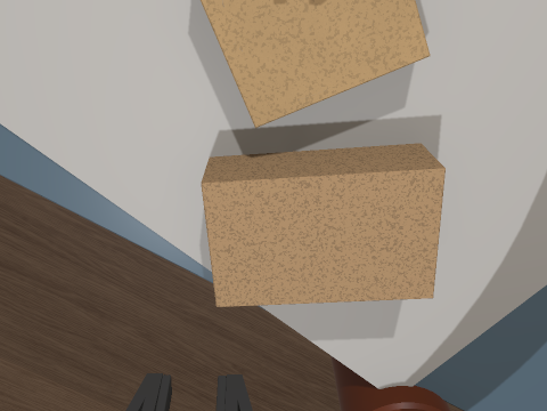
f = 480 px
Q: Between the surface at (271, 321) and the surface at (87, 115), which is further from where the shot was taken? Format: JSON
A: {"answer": "surface at (271, 321)"}
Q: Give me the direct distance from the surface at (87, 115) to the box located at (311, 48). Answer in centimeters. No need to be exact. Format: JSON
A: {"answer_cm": 15}
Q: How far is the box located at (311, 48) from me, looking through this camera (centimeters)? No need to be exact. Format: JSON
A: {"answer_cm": 27}
